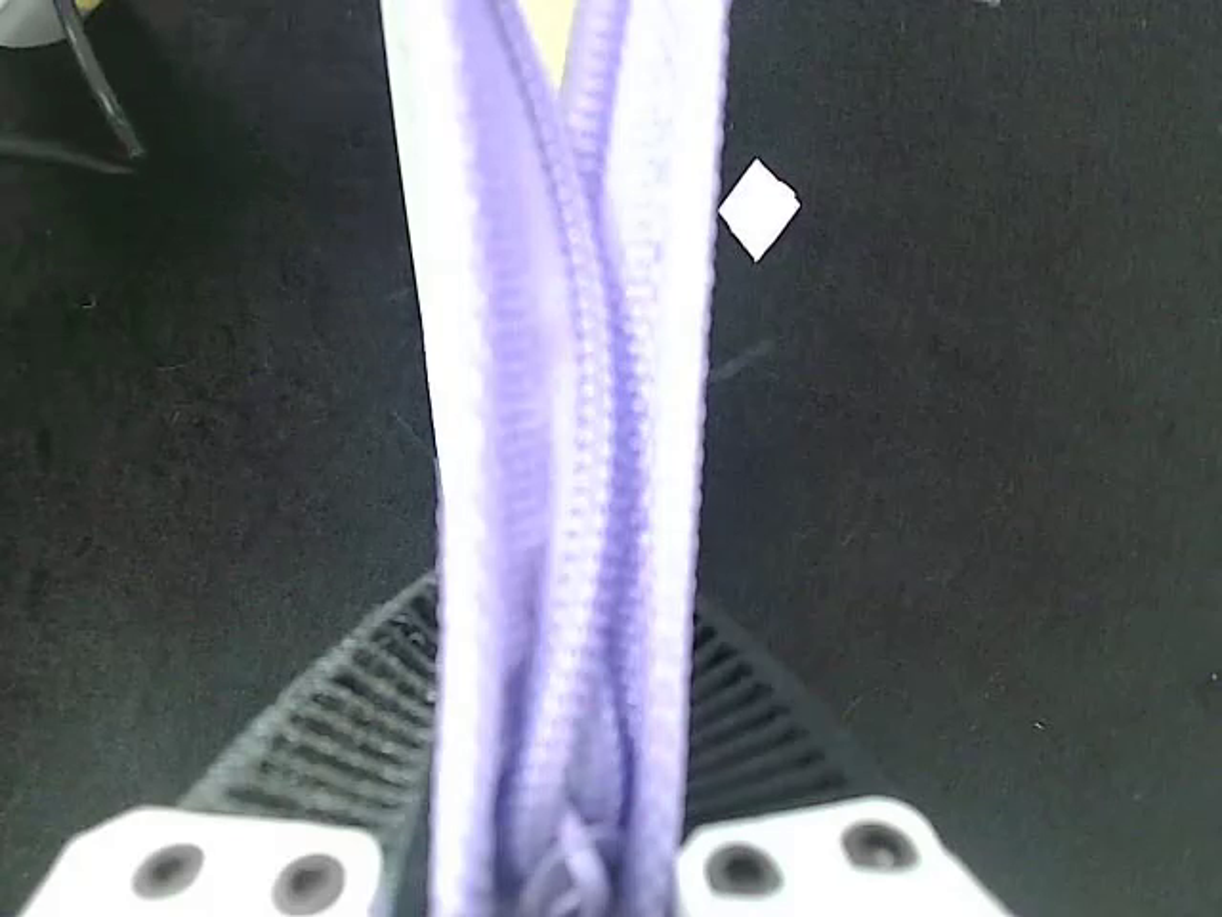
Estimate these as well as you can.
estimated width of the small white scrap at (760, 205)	19 mm
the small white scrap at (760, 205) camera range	269 mm
